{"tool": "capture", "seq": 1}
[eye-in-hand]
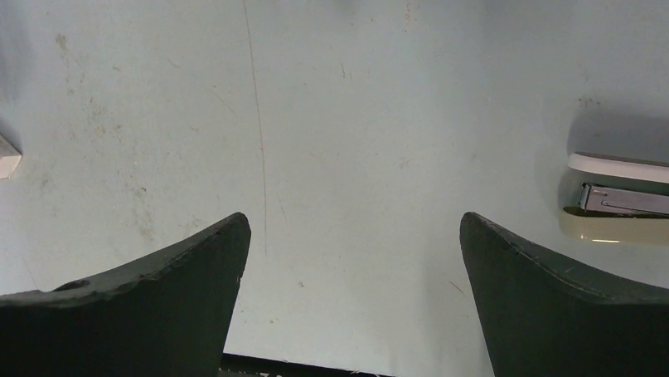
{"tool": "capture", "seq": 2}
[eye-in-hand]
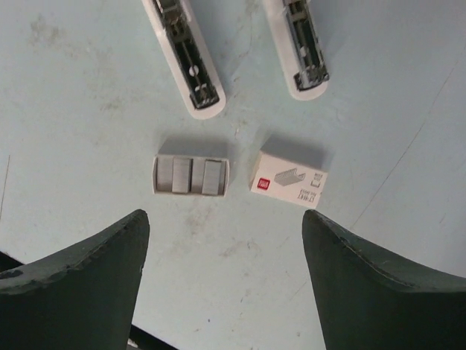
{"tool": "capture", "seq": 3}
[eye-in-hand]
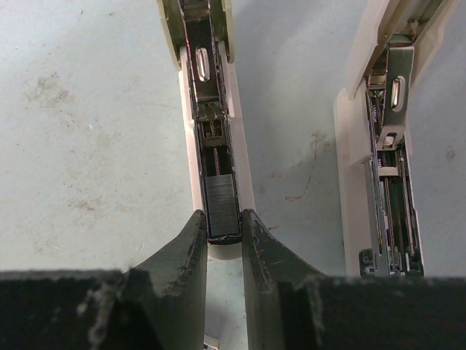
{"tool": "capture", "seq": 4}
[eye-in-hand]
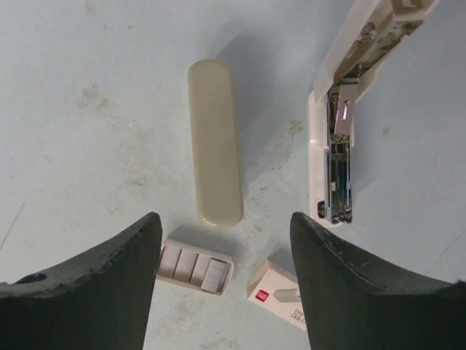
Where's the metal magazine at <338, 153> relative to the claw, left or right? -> Right
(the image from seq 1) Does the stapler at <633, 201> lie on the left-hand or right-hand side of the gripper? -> Right
